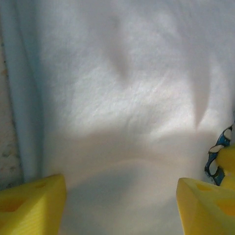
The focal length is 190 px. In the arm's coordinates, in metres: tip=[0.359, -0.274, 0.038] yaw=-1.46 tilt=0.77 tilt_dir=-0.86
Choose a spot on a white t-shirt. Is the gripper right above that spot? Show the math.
White t-shirt: pixel (127, 98)
Going straight down, the gripper lands at: (97, 174)
Gap right in the image ≈ 0.019 m
Gap up in the image ≈ 0.044 m
Image right, in the arm's axes = (cos(yaw), sin(yaw)) = (cos(-1.46), sin(-1.46)) = (0.111, -0.994)
Image up, in the arm's axes = (-sin(yaw), cos(yaw)) = (0.994, 0.111)
Move = gap right × image right + gap up × image up = 0.019 × (0.111, -0.994) + 0.044 × (0.994, 0.111) = (0.046, -0.014) m
Target = tip + move = (0.359, -0.274) + (0.046, -0.014) = (0.405, -0.288) m
Distance to move = √(0.046² + (-0.014)²) = 0.048 m
Lined up (within 0.02 m)? 0.048 ≥ 0.02, so no
